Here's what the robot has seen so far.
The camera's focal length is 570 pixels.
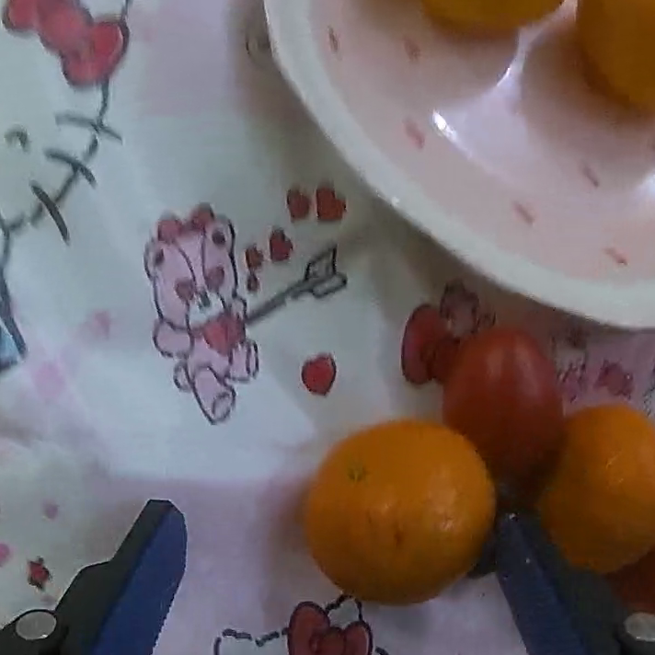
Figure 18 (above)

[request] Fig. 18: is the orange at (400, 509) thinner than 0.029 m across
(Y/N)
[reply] N
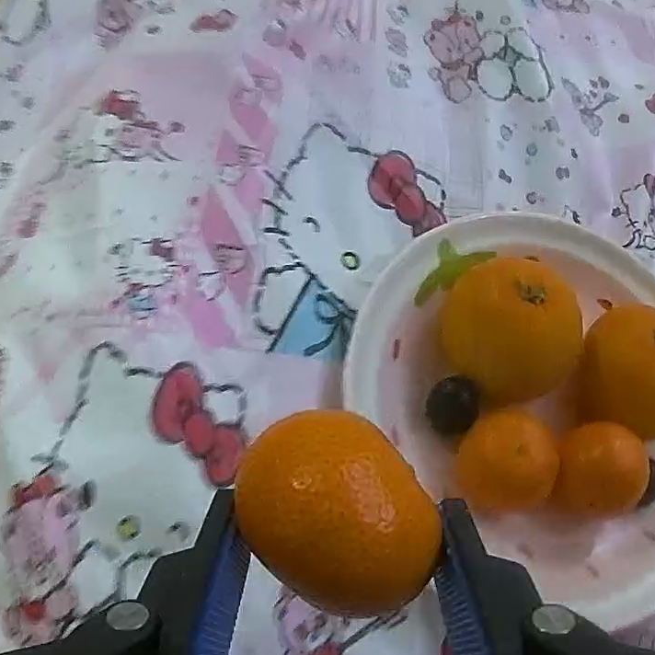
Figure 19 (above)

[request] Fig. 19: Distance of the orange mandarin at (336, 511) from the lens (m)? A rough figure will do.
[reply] That's 0.09 m.
